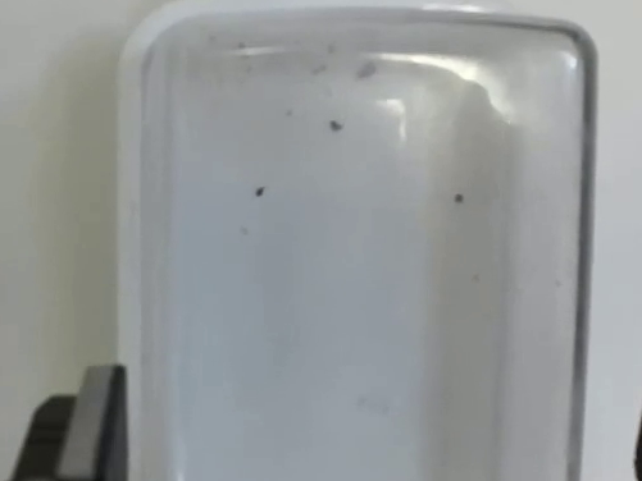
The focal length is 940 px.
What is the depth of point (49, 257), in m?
0.255
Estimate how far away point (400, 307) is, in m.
0.243
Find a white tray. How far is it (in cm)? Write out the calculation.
Pixel: (353, 119)
Edge pixels: (119, 283), (583, 283)
Apparent size = 583 − 119 = 464 px
Actual size ≈ 11.8 cm
Distance from the camera = focal length × actual size / apparent size = 940 × 11.8 / 464 = 23.9 cm
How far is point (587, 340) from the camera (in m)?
0.242
